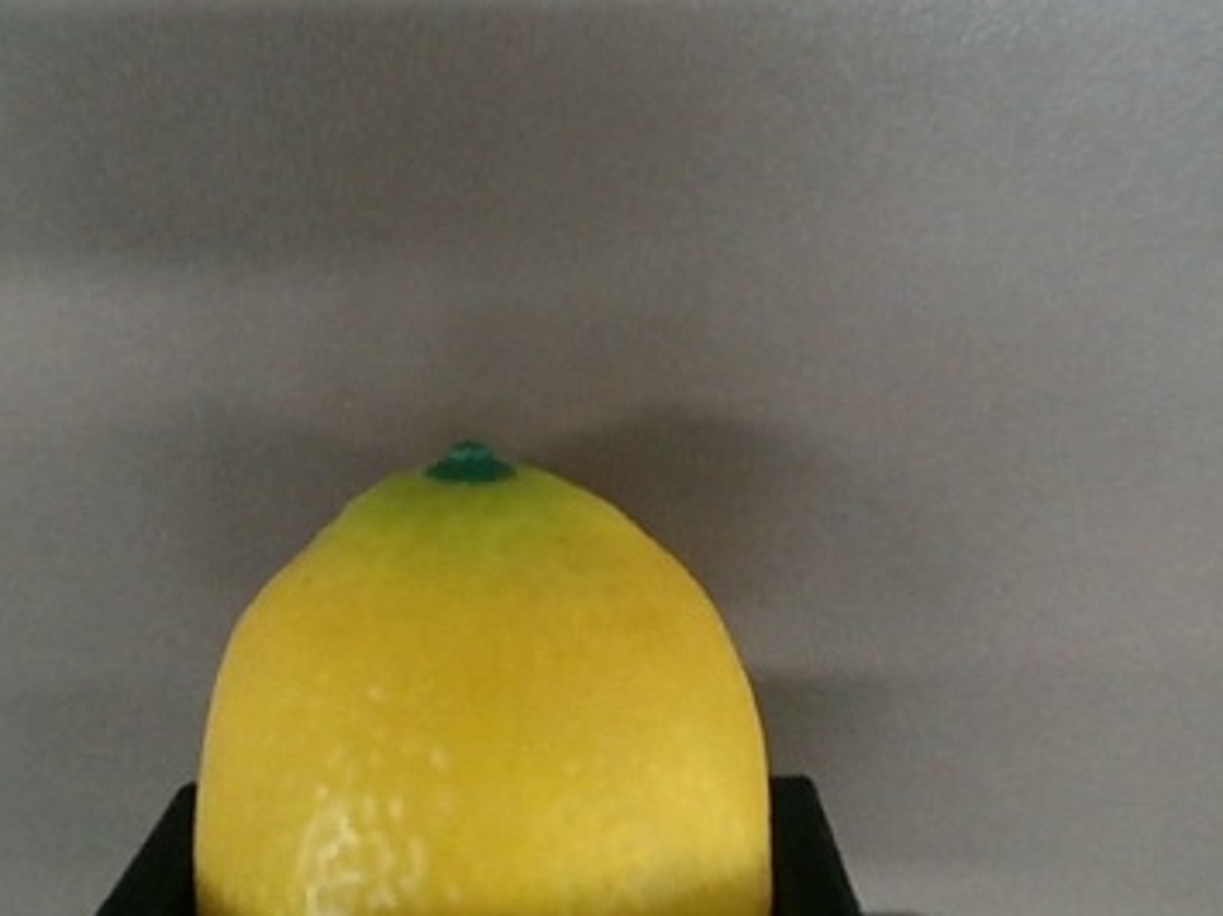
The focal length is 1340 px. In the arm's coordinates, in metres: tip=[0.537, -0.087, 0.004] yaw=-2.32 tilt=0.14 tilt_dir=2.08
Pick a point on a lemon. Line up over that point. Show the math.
Lemon: pixel (477, 835)
Going straight down, the gripper lands at: (508, 764)
Offset right in the image ≈ 0.002 m
Offset up in the image ≈ 0.028 m, after correcting for the viewing angle (in raw pixels, the point is below the landing spot)
Image right, in the arm's axes = (cos(yaw), sin(yaw)) = (cos(-2.32), sin(-2.32)) = (-0.681, -0.732)
Image up, in the arm's axes = (-sin(yaw), cos(yaw)) = (0.732, -0.681)
Move = offset right × image right + offset up × image up = 0.002 × (-0.681, -0.732) + 0.028 × (0.732, -0.681) = (0.019, -0.021) m
New position = tip + move = (0.537, -0.087) + (0.019, -0.021) = (0.556, -0.108) m
Length of the move = √(0.019² + (-0.021)²) = 0.028 m
Lined up before the move (within 0.02 m)? 0.028 ≥ 0.02, so no
